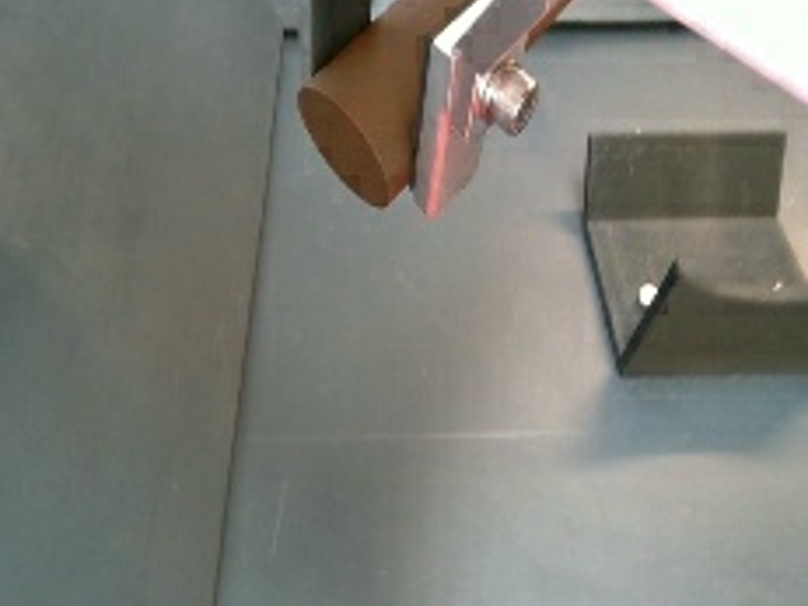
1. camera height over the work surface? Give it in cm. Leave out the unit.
27.6
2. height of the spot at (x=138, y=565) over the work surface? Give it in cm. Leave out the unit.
3.8
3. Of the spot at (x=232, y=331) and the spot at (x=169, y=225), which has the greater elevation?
spot at (x=169, y=225)
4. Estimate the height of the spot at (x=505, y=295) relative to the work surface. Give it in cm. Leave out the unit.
0.0
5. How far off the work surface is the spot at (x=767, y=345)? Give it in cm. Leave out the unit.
2.5
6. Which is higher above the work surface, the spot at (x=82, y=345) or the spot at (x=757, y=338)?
spot at (x=82, y=345)
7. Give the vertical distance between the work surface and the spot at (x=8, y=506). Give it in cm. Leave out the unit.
7.9
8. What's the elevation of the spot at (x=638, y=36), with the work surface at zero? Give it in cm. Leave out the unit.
0.0
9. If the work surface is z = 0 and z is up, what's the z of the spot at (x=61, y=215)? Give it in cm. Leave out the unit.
9.0
